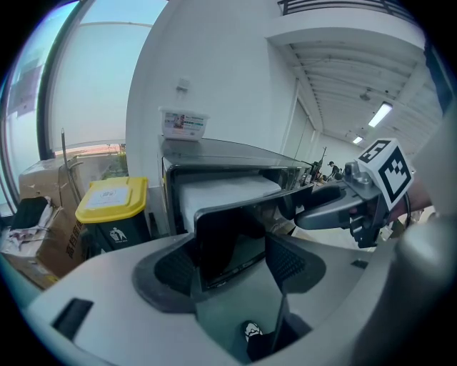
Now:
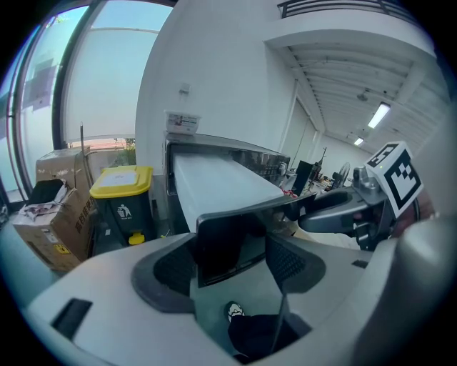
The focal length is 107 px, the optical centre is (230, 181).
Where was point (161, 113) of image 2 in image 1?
[156, 112]
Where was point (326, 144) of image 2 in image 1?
[326, 144]
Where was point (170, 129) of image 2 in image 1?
[167, 133]
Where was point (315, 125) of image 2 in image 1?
[314, 124]
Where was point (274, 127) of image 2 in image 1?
[276, 128]
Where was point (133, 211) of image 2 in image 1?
[128, 234]
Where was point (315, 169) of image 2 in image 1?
[316, 169]
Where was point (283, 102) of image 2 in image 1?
[285, 102]
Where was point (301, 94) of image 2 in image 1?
[301, 93]
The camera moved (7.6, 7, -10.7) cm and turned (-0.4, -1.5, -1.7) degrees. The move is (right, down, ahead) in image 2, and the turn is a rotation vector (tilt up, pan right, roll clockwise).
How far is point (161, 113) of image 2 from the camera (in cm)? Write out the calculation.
Same point in image 1: (156, 112)
Lens distortion: too large to triangulate
Estimated depth ≈ 70.8 cm
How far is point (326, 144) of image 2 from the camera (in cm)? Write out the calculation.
Same point in image 1: (326, 144)
Lens distortion: too large to triangulate
Estimated depth ≈ 400.7 cm
